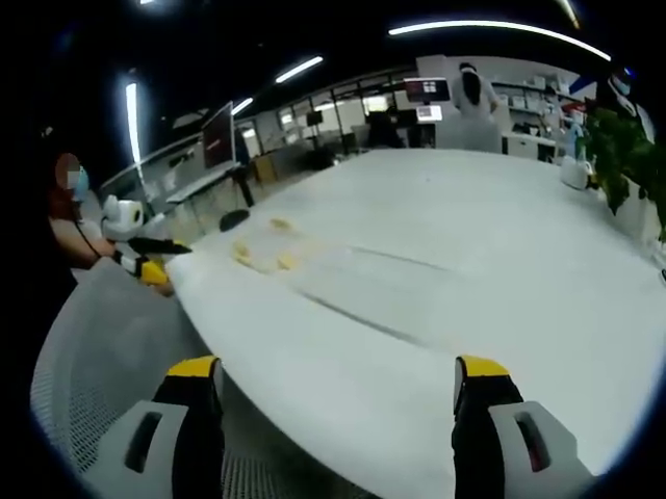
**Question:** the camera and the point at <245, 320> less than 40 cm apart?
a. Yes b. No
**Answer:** a

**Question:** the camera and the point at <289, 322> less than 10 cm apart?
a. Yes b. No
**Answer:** b

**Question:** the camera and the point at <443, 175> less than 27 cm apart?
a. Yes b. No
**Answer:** b

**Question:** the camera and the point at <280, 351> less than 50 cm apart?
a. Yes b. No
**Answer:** a

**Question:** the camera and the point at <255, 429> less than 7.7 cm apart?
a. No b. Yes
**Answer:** a

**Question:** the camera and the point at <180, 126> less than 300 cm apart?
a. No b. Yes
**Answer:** a

